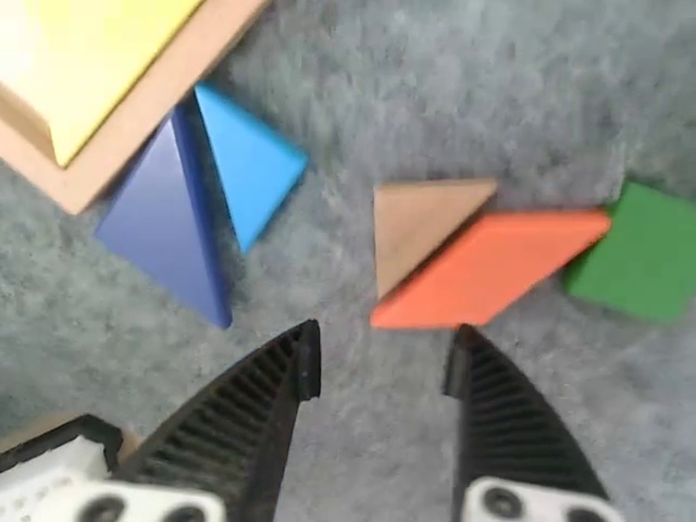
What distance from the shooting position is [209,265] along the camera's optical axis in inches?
5.76

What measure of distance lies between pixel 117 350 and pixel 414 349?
10.2 cm

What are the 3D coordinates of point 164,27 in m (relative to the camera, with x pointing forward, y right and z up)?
(0.120, -0.043, 0.055)

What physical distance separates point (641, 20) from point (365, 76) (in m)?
0.071

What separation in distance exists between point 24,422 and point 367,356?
132mm

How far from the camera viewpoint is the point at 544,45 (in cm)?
12.9

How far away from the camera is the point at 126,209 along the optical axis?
0.139 metres

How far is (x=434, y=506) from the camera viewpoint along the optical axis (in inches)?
7.77

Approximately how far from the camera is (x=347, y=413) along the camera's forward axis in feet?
0.589

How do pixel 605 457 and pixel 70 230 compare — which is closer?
pixel 70 230

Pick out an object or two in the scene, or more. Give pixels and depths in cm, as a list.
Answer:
- tan triangle [419,223]: 14.2 cm

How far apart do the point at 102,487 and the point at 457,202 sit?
0.107 meters

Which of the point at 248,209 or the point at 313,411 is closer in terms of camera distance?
the point at 248,209

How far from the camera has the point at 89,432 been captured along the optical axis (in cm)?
18.5

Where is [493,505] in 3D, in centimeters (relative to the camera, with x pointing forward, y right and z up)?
(7.3, 2.2, -3.7)

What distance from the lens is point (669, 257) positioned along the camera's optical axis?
14.4cm

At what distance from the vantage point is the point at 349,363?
6.72 inches

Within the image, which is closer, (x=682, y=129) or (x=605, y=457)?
(x=682, y=129)
